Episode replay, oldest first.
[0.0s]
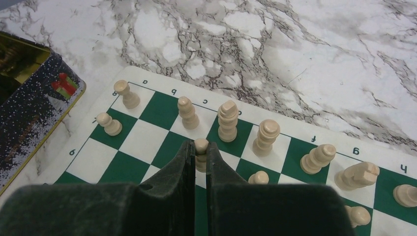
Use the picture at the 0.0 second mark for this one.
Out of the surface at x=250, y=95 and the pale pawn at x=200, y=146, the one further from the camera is the surface at x=250, y=95.
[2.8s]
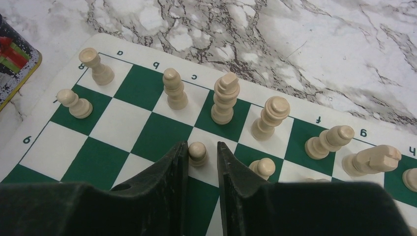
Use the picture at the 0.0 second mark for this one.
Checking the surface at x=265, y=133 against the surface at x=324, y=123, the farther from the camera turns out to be the surface at x=324, y=123.
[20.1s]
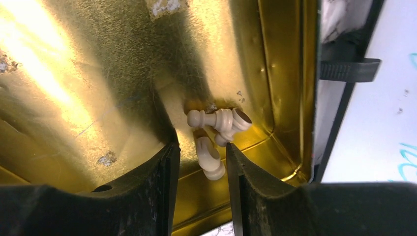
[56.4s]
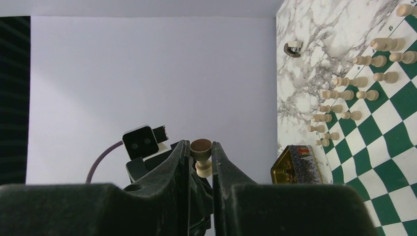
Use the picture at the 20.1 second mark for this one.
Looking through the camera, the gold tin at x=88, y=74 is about 108 mm away.
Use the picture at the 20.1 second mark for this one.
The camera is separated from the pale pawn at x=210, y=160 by 152 mm.
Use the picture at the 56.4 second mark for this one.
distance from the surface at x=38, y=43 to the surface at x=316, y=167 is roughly 1035 mm
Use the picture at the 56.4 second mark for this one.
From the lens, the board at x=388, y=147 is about 297 mm away.
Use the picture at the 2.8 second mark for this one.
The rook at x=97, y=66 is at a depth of 166 mm.
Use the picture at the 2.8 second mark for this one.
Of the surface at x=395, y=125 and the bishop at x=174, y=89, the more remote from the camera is the surface at x=395, y=125.
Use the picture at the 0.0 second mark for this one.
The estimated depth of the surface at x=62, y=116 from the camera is 229 mm.
